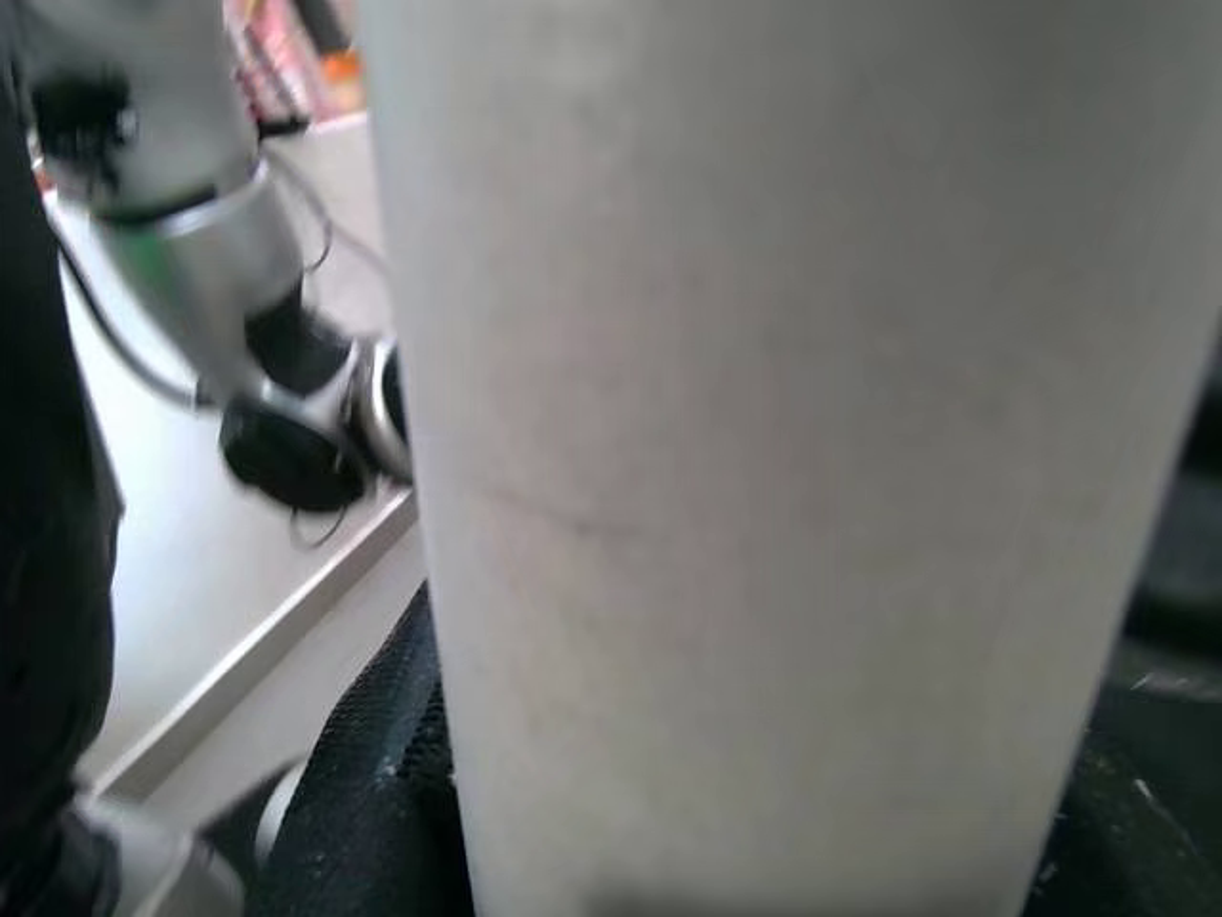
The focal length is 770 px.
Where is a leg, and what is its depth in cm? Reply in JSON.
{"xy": [762, 438], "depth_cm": 4.4}
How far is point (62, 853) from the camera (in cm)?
32.6
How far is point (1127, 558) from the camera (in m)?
0.05
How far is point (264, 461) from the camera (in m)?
0.35
